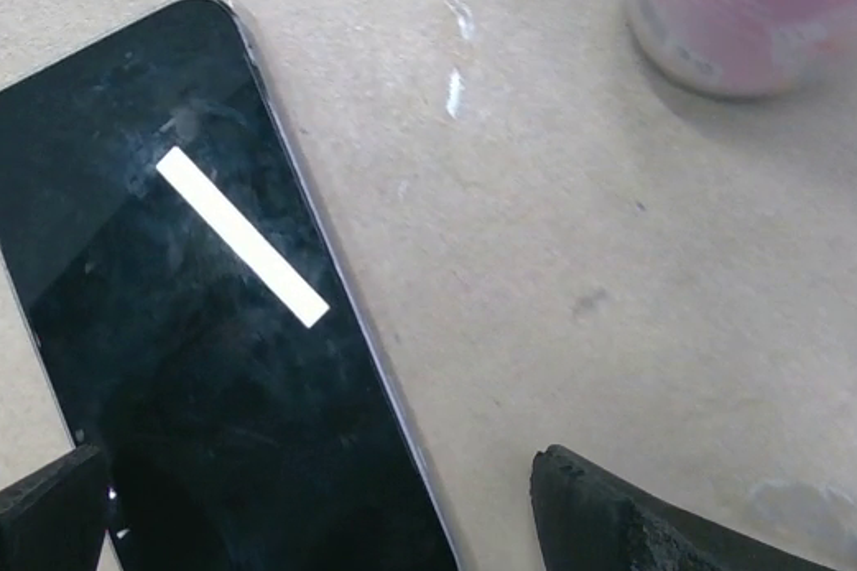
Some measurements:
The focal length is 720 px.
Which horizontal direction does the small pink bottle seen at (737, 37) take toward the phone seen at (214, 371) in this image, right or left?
left
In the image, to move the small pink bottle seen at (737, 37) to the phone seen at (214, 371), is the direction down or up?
down
